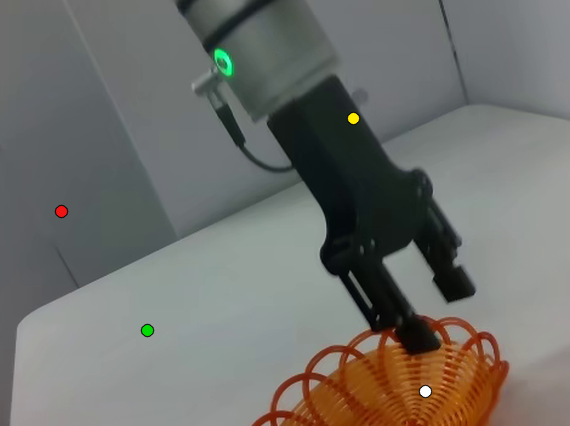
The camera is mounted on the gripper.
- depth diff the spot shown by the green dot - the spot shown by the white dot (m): 0.237
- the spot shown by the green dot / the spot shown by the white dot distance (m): 0.314
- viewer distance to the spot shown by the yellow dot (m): 0.356
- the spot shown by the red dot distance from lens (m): 1.178
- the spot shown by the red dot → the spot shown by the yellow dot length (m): 0.913
